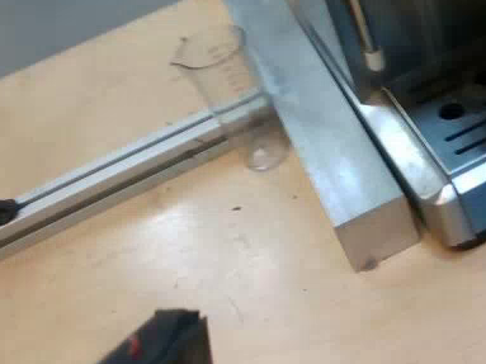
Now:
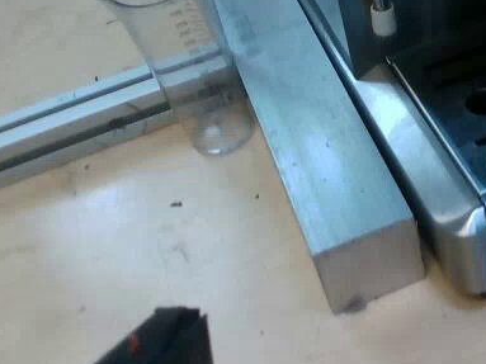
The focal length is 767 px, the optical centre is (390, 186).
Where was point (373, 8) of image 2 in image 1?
[366, 51]
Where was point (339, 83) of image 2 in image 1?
[349, 107]
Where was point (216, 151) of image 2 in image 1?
[263, 167]
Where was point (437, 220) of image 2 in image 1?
[420, 195]
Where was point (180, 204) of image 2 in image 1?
[240, 208]
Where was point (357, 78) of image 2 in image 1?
[361, 102]
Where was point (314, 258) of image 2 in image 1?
[336, 232]
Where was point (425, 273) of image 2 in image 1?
[419, 237]
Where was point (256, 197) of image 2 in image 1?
[294, 197]
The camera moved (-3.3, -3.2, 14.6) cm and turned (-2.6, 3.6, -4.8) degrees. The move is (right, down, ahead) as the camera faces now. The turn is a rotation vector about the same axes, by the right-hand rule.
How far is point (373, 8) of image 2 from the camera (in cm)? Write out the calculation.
Same point in image 1: (366, 51)
Lens distortion: small
Without the rotation = (366, 51) rotated by (2.6, -3.6, 4.8) degrees = (330, 11)
Shift in x = 330 − 373 = -43 px
Pixels from centre = 330 − 390 = -60 px
Depth = (focal length × move right − pixels from centre × move ahead) / shift = (767 × (-3.3) − (-60) × 14.6) / (-43) = (-2531.1 − (-876)) / (-43) = -1655.1 / (-43) = 38.5 cm
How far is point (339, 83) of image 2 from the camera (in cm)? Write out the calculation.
Same point in image 1: (349, 107)
Lens distortion: small
Without the rotation = (349, 107) rotated by (2.6, -3.6, 4.8) degrees = (308, 66)
Shift in x = 308 − 339 = -31 px
Pixels from centre = 308 − 390 = -82 px
Depth = (focal length × move right − pixels from centre × move ahead) / shift = (767 × (-3.3) − (-82) × 14.6) / (-31) = (-2531.1 − (-1197.2)) / (-31) = -1333.9 / (-31) = 43.0 cm
